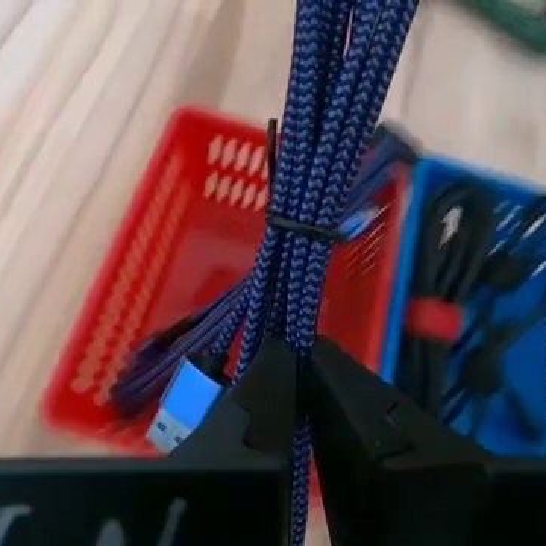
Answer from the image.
<question>Tell me the width of the red strap in the real world.</question>
<answer>2.3cm</answer>
<question>how far is the red strap at (433, 317) from the red basket at (184, 247) in real life
A) 12.8cm
B) 32.5cm
C) 20.4cm</question>
<answer>A</answer>
<question>Identify the one closer to the camera: the red strap or the red basket.
A) the red strap
B) the red basket</question>
<answer>A</answer>
